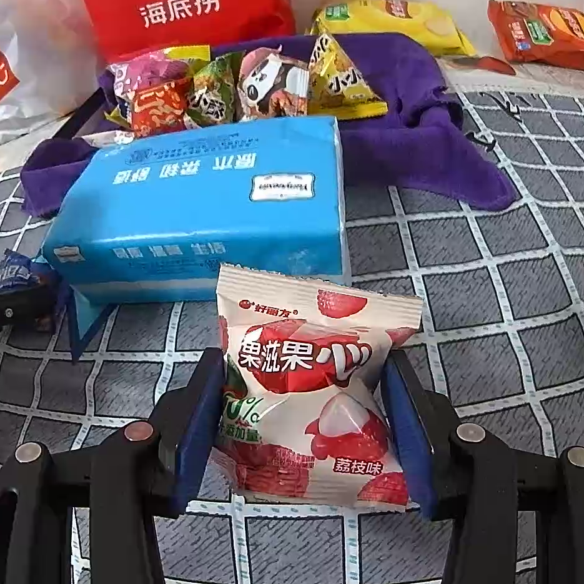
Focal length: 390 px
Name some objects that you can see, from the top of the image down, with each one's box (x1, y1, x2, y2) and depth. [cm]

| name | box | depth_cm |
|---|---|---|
| yellow chip bag | [308, 30, 388, 120] | 27.5 |
| purple towel | [212, 34, 518, 210] | 21.1 |
| cow print snack bag | [237, 47, 309, 122] | 22.9 |
| green snack packet | [185, 53, 240, 128] | 26.2 |
| orange snack bag | [128, 77, 191, 138] | 23.6 |
| blue tissue pack | [42, 116, 350, 304] | 16.2 |
| purple towel | [20, 137, 97, 218] | 28.7 |

